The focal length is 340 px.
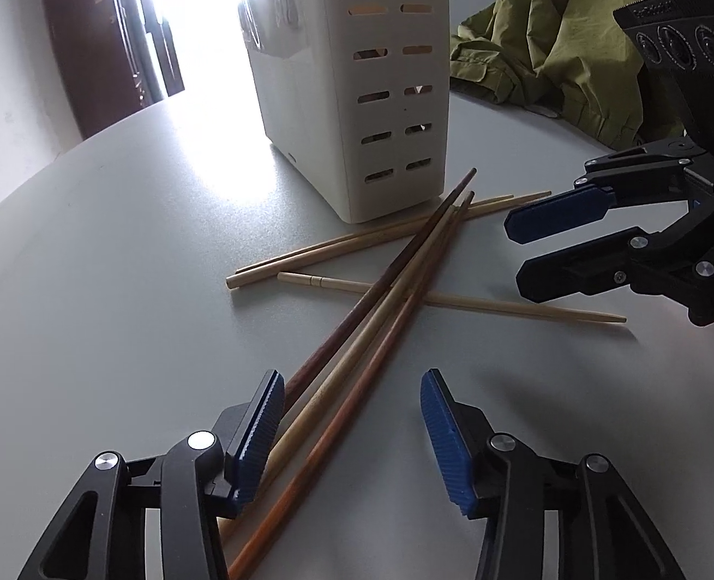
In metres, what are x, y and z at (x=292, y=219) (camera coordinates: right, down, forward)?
(-0.042, -0.046, 0.215)

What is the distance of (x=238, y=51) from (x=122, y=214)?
10.269 feet

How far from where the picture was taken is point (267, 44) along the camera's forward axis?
0.579 feet

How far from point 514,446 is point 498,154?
0.884ft

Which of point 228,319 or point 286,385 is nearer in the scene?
point 286,385

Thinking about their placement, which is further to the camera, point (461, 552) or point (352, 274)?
point (352, 274)

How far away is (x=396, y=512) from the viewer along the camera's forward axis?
100 millimetres

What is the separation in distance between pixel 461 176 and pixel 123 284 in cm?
25.9

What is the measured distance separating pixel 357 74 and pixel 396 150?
5.0cm

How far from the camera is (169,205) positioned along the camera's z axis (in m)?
0.25

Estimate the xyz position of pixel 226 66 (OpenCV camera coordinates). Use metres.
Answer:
(-1.195, -2.073, 2.426)

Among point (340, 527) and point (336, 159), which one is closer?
point (340, 527)

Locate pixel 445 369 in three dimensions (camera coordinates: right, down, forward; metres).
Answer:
(0.038, 0.034, 0.138)

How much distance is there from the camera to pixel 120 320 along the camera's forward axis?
168 millimetres

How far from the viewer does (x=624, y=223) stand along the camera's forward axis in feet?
0.66

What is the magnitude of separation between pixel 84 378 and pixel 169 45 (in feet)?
10.30

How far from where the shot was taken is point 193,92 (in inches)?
22.74

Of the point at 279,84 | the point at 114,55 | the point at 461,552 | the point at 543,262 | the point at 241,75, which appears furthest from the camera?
the point at 114,55

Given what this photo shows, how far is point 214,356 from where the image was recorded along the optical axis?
0.489 feet

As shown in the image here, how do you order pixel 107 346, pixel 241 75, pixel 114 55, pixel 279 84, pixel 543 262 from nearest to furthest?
1. pixel 543 262
2. pixel 107 346
3. pixel 279 84
4. pixel 241 75
5. pixel 114 55

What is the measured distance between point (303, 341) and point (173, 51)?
10.438 feet

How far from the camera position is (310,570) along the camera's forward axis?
8.6cm

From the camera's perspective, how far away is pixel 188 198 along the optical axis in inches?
9.91
